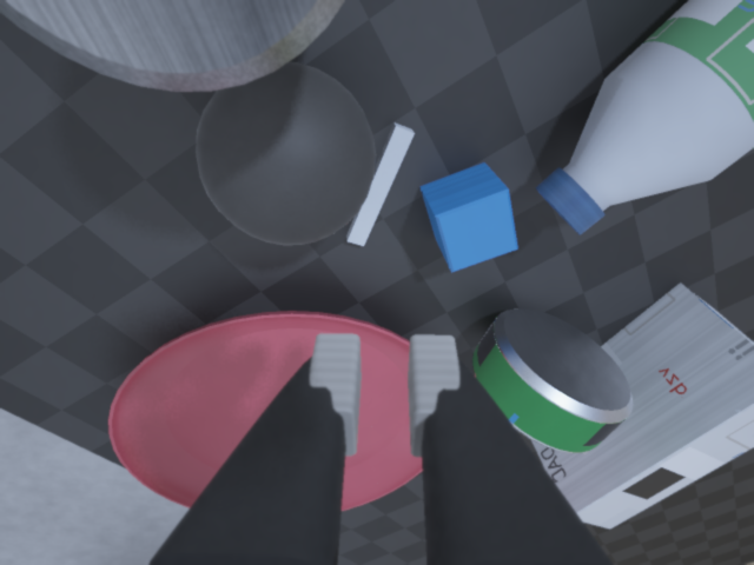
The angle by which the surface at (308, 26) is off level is 45 degrees.
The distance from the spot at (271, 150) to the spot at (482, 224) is 103 mm.
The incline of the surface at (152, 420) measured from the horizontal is 24 degrees.
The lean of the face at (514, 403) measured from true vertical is 35 degrees.
